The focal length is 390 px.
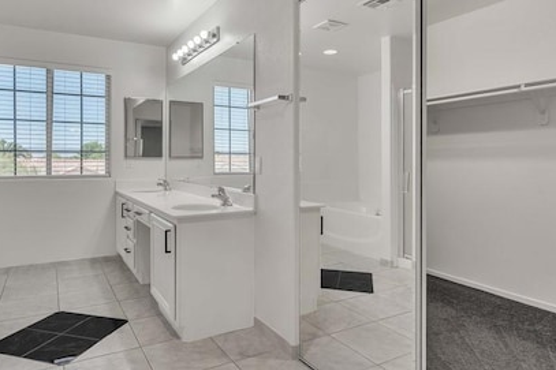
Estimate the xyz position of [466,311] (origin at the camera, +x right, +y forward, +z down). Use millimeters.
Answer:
(1368, 3001, 919)

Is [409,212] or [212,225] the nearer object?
[409,212]

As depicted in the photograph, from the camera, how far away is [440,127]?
3.49 m

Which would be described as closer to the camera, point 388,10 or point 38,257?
point 388,10

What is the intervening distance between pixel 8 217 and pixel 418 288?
4.07 m

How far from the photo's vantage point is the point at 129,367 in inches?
87.8

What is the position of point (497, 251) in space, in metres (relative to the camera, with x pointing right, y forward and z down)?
(1.73, 3.23, 0.52)

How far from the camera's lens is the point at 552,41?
9.24ft

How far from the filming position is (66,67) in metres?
4.09

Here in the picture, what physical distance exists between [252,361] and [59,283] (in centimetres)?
230

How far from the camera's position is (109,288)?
3514 mm

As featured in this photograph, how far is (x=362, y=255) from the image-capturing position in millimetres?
2088

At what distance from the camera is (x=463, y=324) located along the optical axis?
2841mm

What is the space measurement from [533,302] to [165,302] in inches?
107

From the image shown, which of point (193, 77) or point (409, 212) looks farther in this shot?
point (193, 77)

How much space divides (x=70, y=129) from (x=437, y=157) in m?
3.82

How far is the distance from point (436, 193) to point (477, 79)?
1.00 meters

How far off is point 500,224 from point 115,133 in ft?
13.0

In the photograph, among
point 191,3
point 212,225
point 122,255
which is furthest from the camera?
point 122,255

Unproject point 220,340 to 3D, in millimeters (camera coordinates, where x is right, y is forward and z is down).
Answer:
(-386, 2594, 1013)

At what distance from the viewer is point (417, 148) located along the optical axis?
5.41 ft

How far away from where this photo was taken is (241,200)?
9.81ft

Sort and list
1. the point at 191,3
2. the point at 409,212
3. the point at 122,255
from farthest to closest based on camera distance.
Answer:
1. the point at 122,255
2. the point at 191,3
3. the point at 409,212
